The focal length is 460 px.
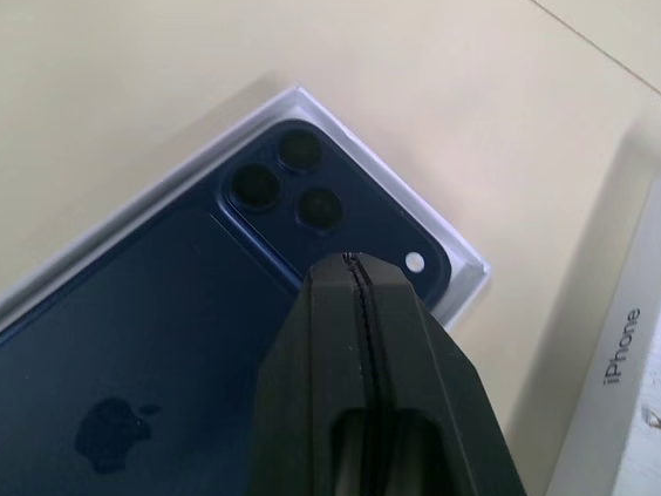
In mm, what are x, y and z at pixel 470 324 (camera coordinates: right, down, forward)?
(47, 26, 160)

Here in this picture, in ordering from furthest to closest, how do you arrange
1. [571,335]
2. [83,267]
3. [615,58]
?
[615,58] > [571,335] > [83,267]

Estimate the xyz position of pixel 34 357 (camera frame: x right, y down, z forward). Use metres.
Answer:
(-0.077, 0.028, 0.116)

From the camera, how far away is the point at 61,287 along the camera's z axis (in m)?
0.12

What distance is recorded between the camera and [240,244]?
5.40 inches

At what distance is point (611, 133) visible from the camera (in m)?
0.21

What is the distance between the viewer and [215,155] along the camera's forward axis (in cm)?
15.8

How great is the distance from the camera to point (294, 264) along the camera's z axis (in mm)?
138

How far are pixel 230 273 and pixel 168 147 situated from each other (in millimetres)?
56

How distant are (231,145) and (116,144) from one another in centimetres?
3.9

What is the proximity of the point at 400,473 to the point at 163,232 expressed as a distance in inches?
3.83

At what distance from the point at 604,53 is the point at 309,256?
0.619 ft

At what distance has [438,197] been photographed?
0.17 meters

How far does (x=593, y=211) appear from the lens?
18.9cm

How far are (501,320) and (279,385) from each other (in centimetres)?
12.1

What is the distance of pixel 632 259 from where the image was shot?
7.16 inches

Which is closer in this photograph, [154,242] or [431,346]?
[431,346]

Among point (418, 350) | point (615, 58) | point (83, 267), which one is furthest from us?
point (615, 58)

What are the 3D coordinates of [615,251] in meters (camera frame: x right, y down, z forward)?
(0.111, 0.001, 0.184)

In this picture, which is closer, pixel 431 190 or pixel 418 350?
pixel 418 350

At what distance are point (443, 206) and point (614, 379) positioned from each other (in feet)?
0.26

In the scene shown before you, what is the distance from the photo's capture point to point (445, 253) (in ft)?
0.51
